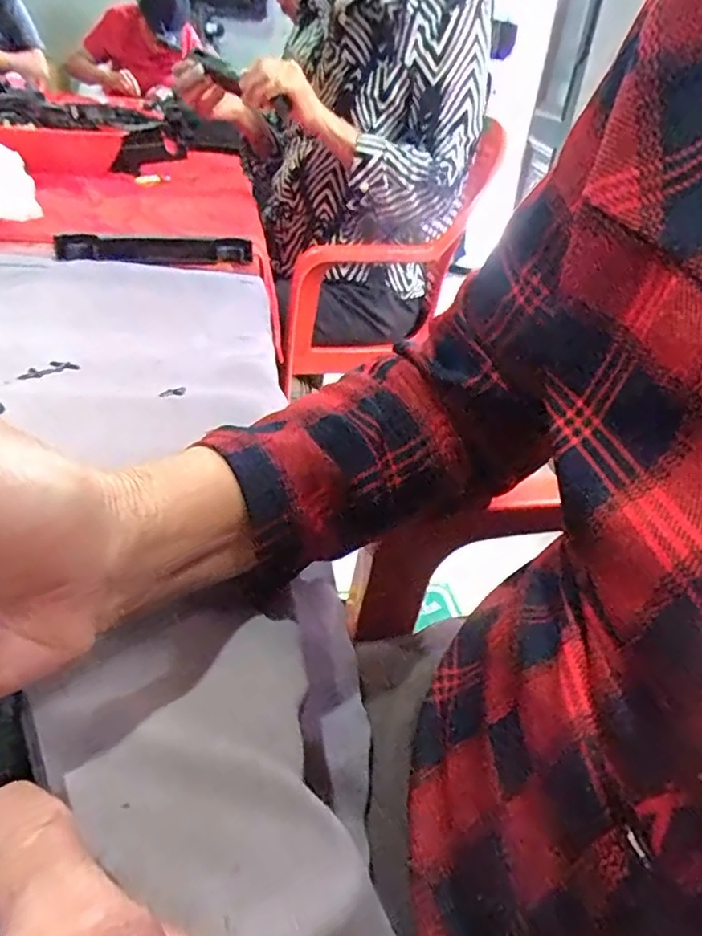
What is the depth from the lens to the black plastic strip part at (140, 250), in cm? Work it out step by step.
Edges: (53, 247), (253, 253)
Physical size parallel to the image plane ≈ 20.8 cm
Apparent size = √((253 - 53)² + (253 - 247)²) = 200 px
Focal length ≈ 590 px
Depth = focal length × physical size / apparent size = 590 × 20.8 / 200 = 61.4 cm
